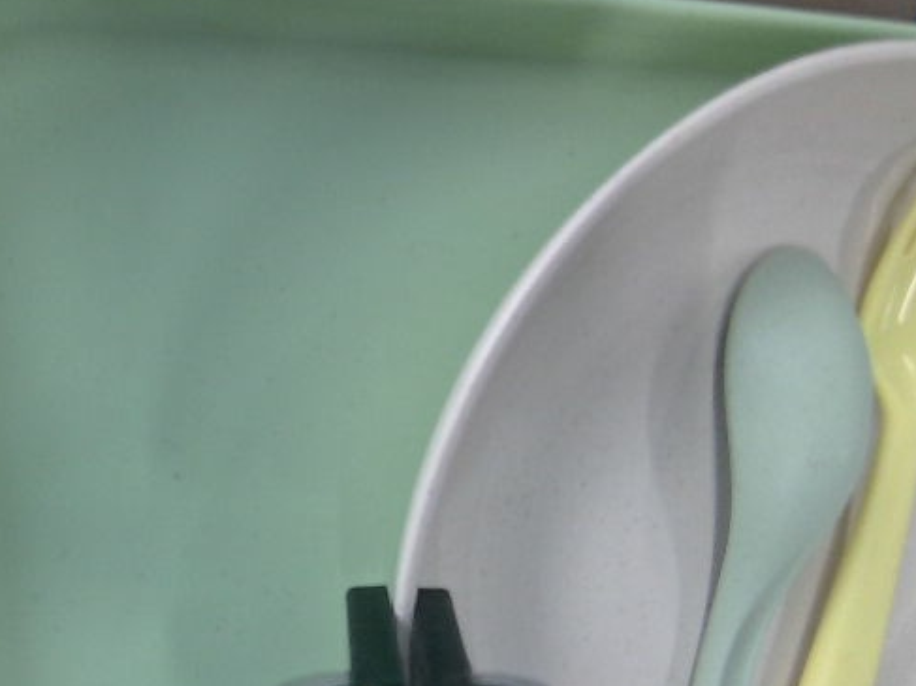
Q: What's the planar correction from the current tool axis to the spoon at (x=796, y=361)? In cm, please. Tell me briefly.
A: You'd move 8.3 cm to the right and 4.8 cm up.
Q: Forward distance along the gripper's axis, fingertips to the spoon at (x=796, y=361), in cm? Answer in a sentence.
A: Projected onto the approach axis, the distance from the fingertips to the spoon at (x=796, y=361) comes to 3.6 cm.
